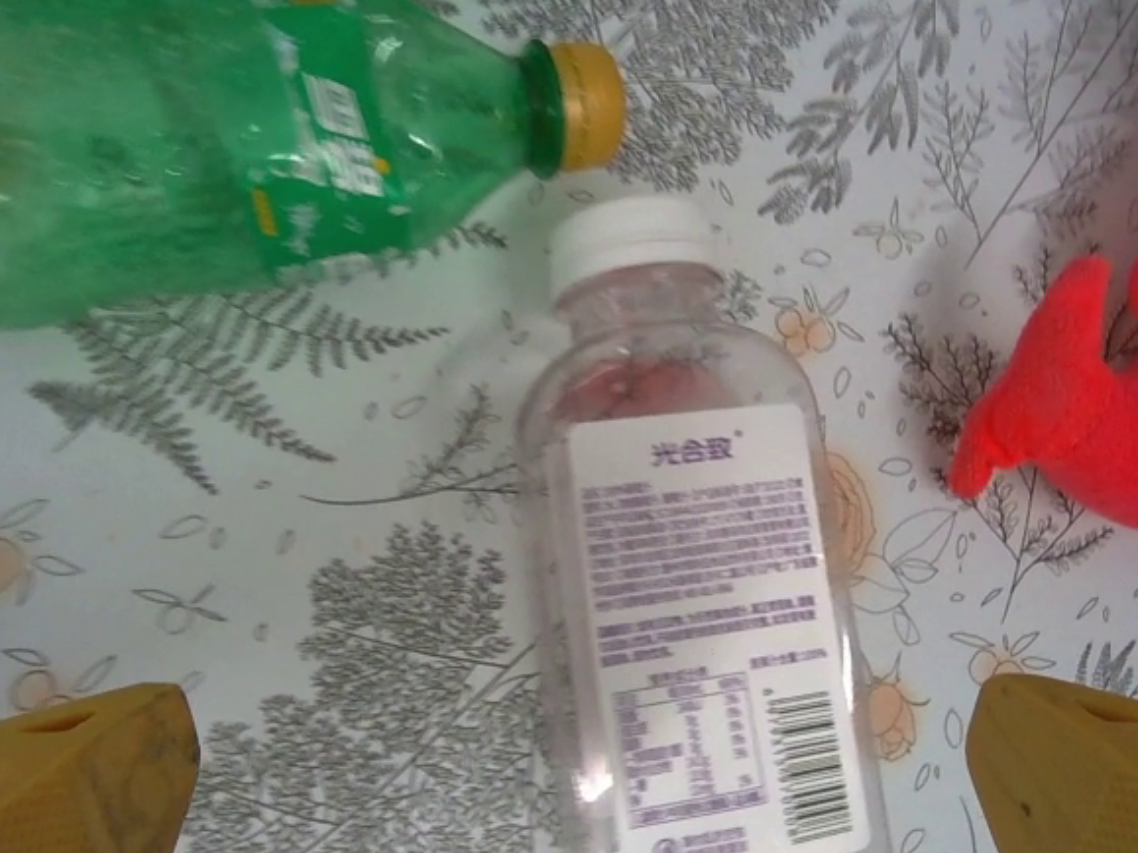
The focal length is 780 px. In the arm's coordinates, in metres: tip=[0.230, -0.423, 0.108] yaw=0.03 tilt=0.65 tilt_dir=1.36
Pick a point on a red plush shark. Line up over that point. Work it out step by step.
Red plush shark: pixel (1105, 411)
Where the gripper would land: (510, 648)
Gap right in the image ≈ 0.140 m
Gap up in the image ≈ 0.054 m
Image right, in the arm's axes = (cos(yaw), sin(yaw)) = (cos(0.03), sin(0.03)) = (1.000, 0.030)
Image up, in the arm's axes = (-sin(yaw), cos(yaw)) = (-0.030, 1.000)
Move = gap right × image right + gap up × image up = 0.140 × (1.000, 0.030) + 0.054 × (-0.030, 1.000) = (0.138, 0.058) m
Goal = tip + move = (0.230, -0.423) + (0.138, 0.058) = (0.368, -0.365) m
Length of the move = √(0.138² + 0.058²) = 0.150 m
Lined up to begin with (within 0.02 m)? 0.150 ≥ 0.02, so no
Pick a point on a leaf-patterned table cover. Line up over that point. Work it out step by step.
Leaf-patterned table cover: pixel (339, 608)
Where the gripper would land: (510, 648)
Gap right in the image ≈ -0.042 m
Gap up in the image ≈ 0.011 m
Image right, in the arm's axes = (cos(yaw), sin(yaw)) = (cos(0.03), sin(0.03)) = (1.000, 0.030)
Image up, in the arm's axes = (-sin(yaw), cos(yaw)) = (-0.030, 1.000)
Move = gap right × image right + gap up × image up = -0.042 × (1.000, 0.030) + 0.011 × (-0.030, 1.000) = (-0.042, 0.010) m
Goal = tip + move = (0.230, -0.423) + (-0.042, 0.010) = (0.188, -0.413) m
Length of the move = √((-0.042)² + 0.010²) = 0.043 m
Lined up to begin with (within 0.02 m)? 0.043 ≥ 0.02, so no
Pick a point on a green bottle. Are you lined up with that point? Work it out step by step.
Green bottle: pixel (240, 136)
Where the gripper would land: (510, 648)
Gap right in the image ≈ -0.055 m
Gap up in the image ≈ 0.100 m
Image right, in the arm's axes = (cos(yaw), sin(yaw)) = (cos(0.03), sin(0.03)) = (1.000, 0.030)
Image up, in the arm's axes = (-sin(yaw), cos(yaw)) = (-0.030, 1.000)
Move = gap right × image right + gap up × image up = -0.055 × (1.000, 0.030) + 0.100 × (-0.030, 1.000) = (-0.058, 0.098) m
Goal = tip + move = (0.230, -0.423) + (-0.058, 0.098) = (0.172, -0.325) m
Length of the move = √((-0.058)² + 0.098²) = 0.114 m
Lined up (within 0.02 m)? 0.114 ≥ 0.02, so no
